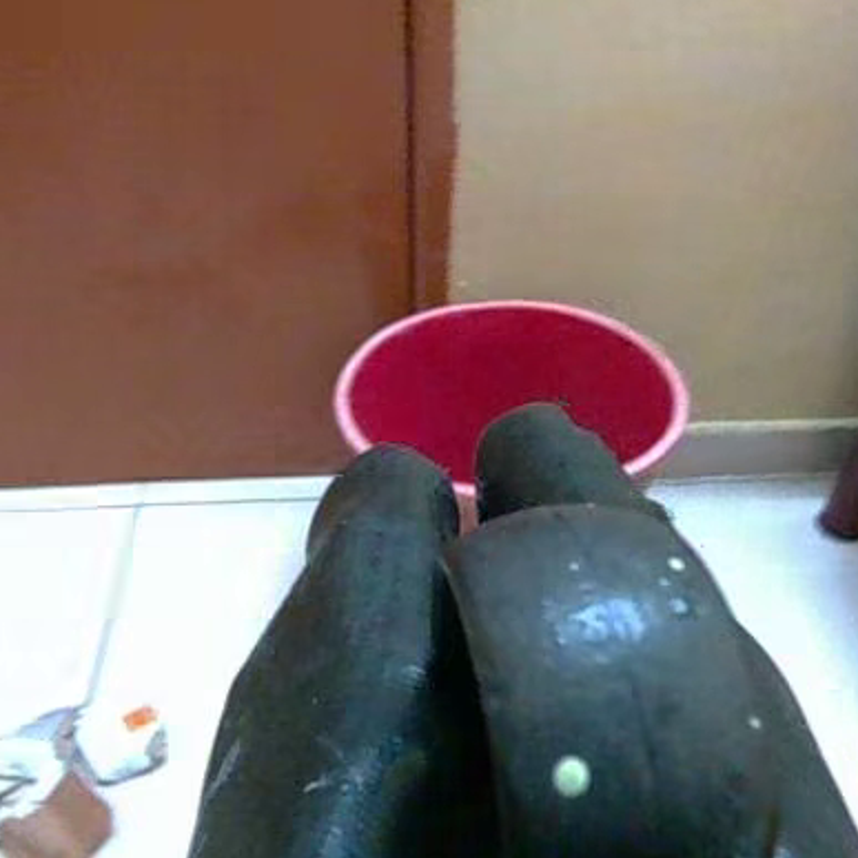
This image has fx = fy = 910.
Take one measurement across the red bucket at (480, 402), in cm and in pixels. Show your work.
True span: about 29.0 cm
Edges: (339, 426), (676, 370)
Span in the image = sqrt((676 - 339)^2 + (426 - 370)^2) = 342 px
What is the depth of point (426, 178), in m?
0.813
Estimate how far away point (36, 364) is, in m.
0.931
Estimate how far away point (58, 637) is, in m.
0.892
